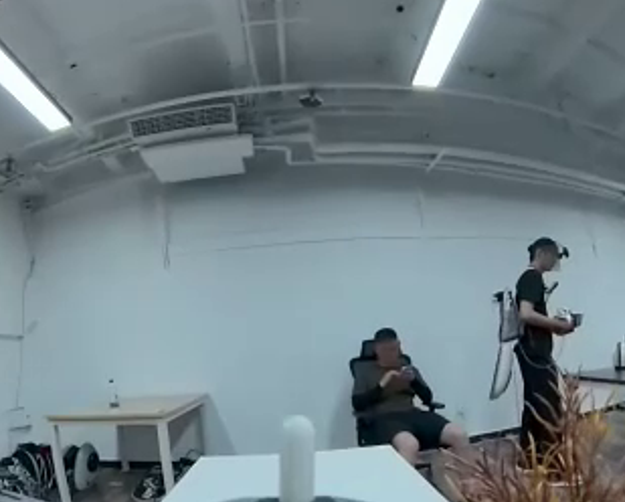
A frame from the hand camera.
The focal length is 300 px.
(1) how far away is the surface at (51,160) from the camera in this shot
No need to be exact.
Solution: Maybe 247 centimeters.
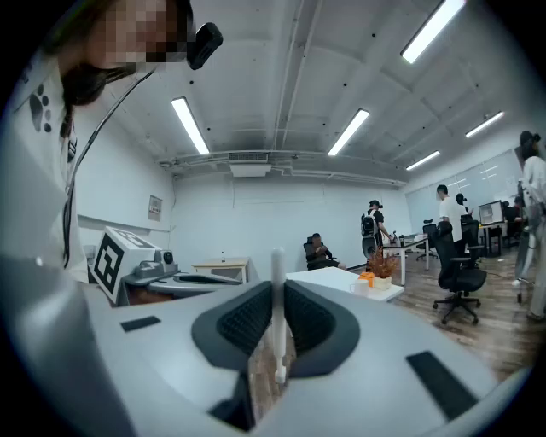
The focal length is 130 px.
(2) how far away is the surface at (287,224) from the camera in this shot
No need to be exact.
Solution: Maybe 331 centimeters.
